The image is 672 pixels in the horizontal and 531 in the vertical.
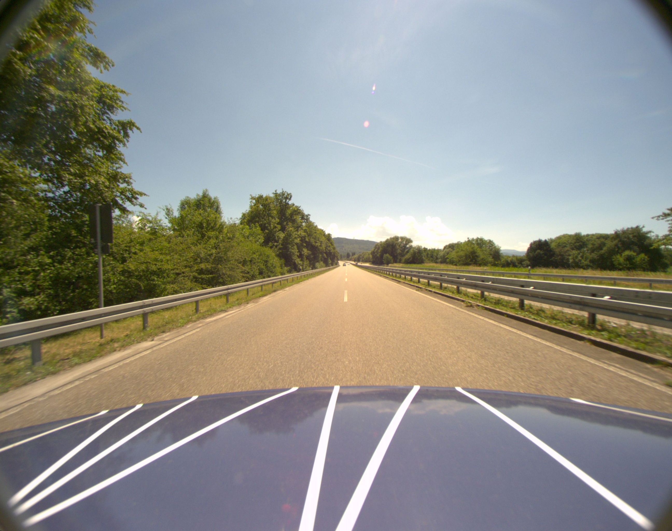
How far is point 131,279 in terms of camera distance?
7.82m

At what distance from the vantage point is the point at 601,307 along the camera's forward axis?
4395 millimetres

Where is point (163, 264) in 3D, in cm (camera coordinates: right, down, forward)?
(-666, -14, 903)

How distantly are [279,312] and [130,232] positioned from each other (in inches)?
223

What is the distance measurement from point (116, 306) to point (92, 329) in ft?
12.6

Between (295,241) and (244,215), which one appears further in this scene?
(244,215)

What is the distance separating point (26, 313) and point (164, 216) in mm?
9386

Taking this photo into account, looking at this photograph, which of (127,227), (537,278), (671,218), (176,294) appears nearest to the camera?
(127,227)

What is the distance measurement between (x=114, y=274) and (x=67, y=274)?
1.15 metres

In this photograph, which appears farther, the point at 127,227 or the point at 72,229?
the point at 127,227

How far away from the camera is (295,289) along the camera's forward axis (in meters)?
16.0

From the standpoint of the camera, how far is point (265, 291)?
14565 millimetres

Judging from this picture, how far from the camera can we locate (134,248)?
845cm

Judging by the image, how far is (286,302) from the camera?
10638mm

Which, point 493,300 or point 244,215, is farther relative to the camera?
point 244,215

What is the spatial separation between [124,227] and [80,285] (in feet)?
6.89

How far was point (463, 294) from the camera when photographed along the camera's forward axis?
10808mm

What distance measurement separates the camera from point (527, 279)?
24177 millimetres

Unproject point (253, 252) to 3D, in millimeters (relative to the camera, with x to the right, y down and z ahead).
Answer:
(-6896, -1257, 19476)

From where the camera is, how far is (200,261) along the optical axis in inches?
509

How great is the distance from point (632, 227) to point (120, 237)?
9522cm

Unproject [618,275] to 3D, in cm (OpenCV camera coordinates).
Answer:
(2152, 59, 1808)

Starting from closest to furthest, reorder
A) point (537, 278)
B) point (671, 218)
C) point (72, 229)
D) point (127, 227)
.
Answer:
point (72, 229), point (127, 227), point (671, 218), point (537, 278)
